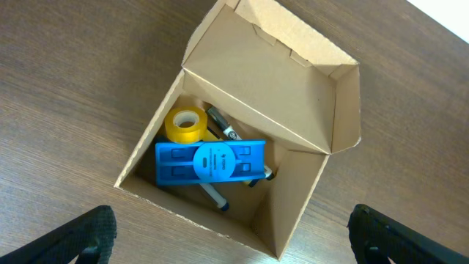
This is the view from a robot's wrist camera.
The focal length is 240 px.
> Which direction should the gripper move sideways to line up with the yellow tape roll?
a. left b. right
a.
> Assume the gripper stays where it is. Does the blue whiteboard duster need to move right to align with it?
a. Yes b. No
a.
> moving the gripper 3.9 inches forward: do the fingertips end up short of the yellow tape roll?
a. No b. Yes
b.
